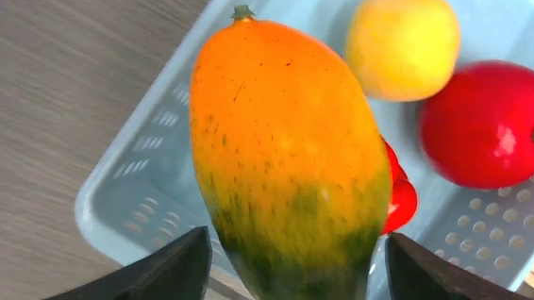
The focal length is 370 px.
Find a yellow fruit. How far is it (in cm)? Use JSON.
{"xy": [403, 41], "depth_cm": 18.9}
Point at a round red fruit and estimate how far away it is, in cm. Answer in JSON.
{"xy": [491, 124], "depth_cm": 19.9}
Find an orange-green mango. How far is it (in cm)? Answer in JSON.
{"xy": [288, 157], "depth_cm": 11.0}
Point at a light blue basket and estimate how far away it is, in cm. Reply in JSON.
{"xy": [141, 194], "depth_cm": 20.0}
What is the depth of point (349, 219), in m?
0.115
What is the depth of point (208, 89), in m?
0.121
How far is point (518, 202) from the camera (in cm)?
22.6
